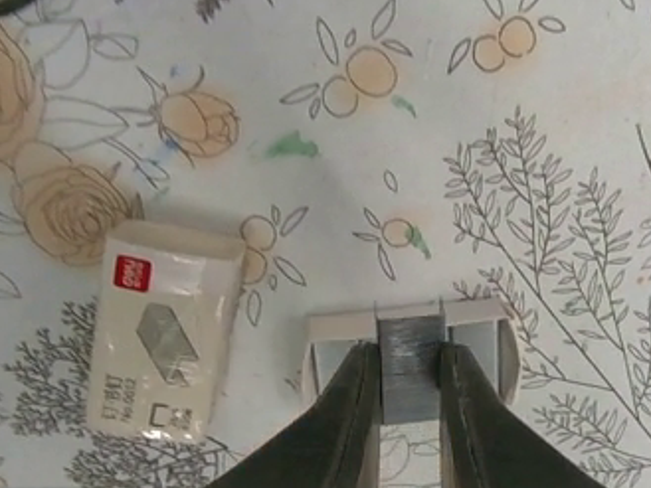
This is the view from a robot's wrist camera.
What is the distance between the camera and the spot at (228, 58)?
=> 190 millimetres
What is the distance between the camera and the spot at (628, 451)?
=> 237 millimetres
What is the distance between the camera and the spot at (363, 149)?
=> 198 millimetres
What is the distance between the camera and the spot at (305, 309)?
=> 216 millimetres
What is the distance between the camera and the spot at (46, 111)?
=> 194 millimetres
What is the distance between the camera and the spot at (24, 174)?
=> 200 millimetres
